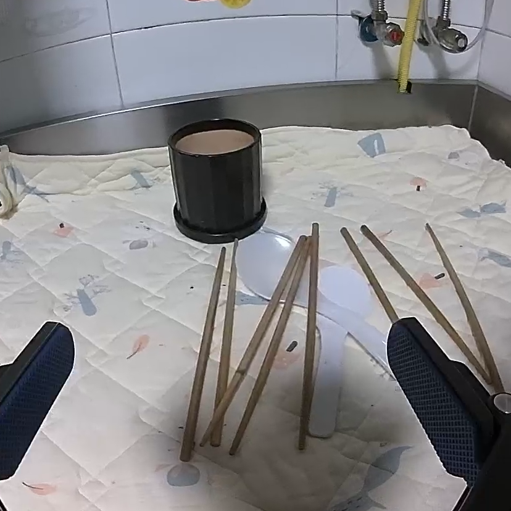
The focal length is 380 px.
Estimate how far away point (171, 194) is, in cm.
52.5
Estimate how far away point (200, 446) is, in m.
0.238
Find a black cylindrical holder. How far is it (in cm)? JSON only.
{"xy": [216, 157], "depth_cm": 37.7}
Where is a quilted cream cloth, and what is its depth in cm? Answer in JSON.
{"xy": [82, 246], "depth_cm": 43.9}
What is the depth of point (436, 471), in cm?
19.7
